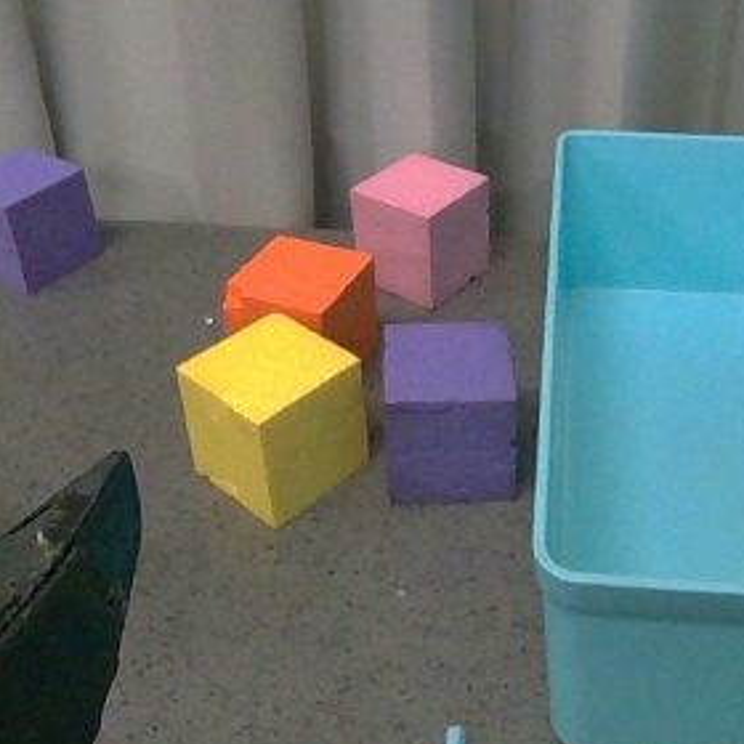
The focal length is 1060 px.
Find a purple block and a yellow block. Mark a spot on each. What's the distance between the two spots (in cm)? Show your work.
Purple block: pixel (19, 205), depth ≈ 62.3 cm
Yellow block: pixel (272, 402), depth ≈ 45.0 cm
Gap in the image plane ≈ 20.2 cm
Depth gap = 62.3 − 45.0 = 17.3 cm
Distance = √(gap in the image plane² + depth gap²) = √(20.2² + 17.3²) = 26.6 cm
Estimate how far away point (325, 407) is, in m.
0.467
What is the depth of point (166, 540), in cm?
46.9
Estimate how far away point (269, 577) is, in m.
0.448
